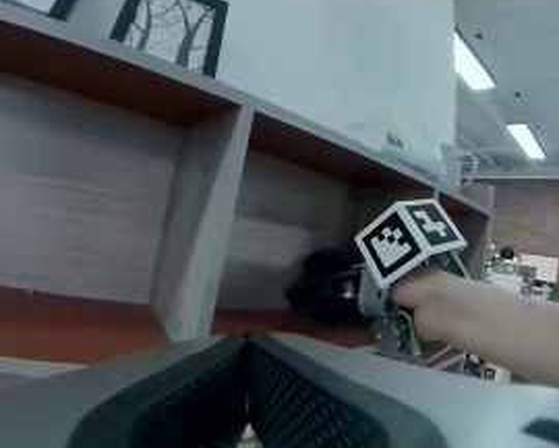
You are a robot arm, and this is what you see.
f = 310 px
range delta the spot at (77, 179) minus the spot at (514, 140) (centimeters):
-340
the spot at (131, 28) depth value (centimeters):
25
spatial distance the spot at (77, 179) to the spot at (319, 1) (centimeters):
44
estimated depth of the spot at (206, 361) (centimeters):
10
